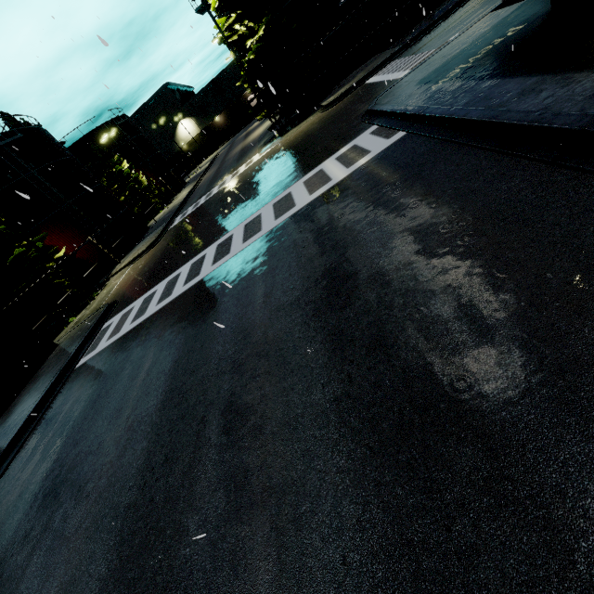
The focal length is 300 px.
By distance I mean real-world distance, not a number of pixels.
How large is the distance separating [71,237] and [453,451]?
31525mm

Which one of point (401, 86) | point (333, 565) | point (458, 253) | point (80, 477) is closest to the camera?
point (333, 565)

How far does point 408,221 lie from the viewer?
5418 millimetres

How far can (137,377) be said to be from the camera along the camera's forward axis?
7.70m

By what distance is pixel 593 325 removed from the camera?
2.66 metres

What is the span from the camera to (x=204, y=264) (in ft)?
36.7

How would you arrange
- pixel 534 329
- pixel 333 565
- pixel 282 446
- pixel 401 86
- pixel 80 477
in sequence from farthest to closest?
pixel 401 86 → pixel 80 477 → pixel 282 446 → pixel 534 329 → pixel 333 565

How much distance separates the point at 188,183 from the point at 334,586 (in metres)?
53.4

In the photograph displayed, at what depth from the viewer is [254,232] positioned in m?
10.3

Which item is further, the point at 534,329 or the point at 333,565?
the point at 534,329

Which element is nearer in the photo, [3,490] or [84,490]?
[84,490]

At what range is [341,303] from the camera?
4.95 m

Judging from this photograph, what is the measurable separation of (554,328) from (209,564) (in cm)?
430

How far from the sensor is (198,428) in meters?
4.88

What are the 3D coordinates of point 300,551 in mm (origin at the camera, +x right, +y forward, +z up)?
(31, 2789, -2392)

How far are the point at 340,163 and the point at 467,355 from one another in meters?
8.58

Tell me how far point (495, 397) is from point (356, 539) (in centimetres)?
177

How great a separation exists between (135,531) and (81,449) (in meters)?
3.76

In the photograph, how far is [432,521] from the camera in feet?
7.84

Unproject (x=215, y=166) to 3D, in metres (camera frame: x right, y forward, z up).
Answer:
(-11.17, 40.84, 17.93)

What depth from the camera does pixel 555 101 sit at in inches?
191

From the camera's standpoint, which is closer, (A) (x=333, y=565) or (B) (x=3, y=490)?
(A) (x=333, y=565)

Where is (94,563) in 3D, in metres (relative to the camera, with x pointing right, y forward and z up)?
(-2.85, 4.18, -3.76)
